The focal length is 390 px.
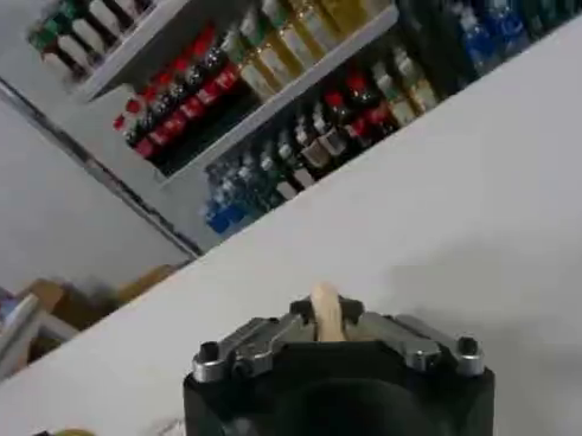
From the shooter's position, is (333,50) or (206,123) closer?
(333,50)

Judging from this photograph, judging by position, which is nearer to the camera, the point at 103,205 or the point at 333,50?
the point at 333,50

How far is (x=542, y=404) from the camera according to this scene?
0.498 feet

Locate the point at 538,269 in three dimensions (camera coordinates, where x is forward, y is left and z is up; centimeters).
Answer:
(19.2, -12.7, -2.6)

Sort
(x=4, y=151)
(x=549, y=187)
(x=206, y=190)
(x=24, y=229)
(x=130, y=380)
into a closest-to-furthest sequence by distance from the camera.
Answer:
(x=549, y=187)
(x=130, y=380)
(x=206, y=190)
(x=4, y=151)
(x=24, y=229)

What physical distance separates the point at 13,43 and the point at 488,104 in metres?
1.352

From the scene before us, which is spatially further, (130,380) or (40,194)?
(40,194)

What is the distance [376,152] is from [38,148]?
213.6cm

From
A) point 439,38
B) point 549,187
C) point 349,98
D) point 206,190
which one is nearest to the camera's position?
point 549,187

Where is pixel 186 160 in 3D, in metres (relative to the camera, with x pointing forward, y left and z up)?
(1.312, 0.339, 0.187)

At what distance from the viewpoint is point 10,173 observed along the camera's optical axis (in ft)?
6.971

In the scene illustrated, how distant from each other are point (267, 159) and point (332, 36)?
0.425 meters

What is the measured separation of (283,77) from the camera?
1121 mm

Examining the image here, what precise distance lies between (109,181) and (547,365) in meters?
2.208

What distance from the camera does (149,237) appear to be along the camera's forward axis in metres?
2.297

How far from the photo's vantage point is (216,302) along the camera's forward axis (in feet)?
1.292

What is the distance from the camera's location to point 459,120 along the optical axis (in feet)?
1.070

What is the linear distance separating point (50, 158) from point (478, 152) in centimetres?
223.6

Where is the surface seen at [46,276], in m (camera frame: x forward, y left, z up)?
(2.527, 1.520, -0.367)

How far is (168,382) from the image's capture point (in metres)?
0.354

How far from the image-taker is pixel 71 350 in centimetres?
58.4

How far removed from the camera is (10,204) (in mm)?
2244

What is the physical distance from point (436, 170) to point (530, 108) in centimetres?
7.9
